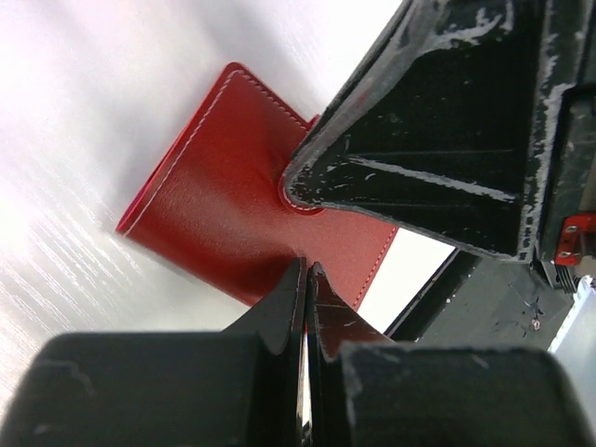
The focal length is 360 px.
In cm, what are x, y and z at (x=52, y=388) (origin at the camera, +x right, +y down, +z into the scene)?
(-2.2, 1.4, 3.1)

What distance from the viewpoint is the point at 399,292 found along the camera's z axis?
0.203 meters

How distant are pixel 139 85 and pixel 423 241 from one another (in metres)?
0.163

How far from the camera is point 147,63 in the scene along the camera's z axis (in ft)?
0.424

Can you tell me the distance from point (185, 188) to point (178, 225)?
0.014 meters

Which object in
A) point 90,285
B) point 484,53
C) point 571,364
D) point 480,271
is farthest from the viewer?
point 571,364

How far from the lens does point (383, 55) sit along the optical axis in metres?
0.084

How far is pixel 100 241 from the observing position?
0.126m

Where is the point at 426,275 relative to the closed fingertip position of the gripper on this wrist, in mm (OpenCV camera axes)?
(72, 11, 65)

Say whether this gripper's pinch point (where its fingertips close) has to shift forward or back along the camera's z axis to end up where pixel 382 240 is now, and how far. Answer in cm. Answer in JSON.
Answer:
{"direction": "forward", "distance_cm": 2.6}

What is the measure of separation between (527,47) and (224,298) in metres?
0.129

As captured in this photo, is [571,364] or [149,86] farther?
[571,364]

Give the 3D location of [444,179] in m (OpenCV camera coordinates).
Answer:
(0.037, -0.012, 0.094)

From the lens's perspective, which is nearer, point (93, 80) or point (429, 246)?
point (93, 80)

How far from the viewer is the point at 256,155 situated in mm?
143

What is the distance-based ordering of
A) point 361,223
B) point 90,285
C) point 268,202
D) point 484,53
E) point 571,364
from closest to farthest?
point 484,53
point 90,285
point 268,202
point 361,223
point 571,364

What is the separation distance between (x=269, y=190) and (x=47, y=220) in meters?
0.077

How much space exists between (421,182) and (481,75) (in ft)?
0.122

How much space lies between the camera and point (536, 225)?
86 mm

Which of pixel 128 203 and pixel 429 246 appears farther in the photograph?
pixel 429 246

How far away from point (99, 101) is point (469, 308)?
9.00 inches

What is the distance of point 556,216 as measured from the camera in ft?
0.262

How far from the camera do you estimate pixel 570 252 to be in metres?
0.085

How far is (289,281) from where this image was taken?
0.383 ft

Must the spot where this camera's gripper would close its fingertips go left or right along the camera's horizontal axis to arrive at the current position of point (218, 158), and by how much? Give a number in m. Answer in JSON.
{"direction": "left", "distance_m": 0.033}

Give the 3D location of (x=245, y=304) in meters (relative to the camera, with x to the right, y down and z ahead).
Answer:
(-0.024, 0.034, 0.153)

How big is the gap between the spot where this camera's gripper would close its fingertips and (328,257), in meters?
0.017
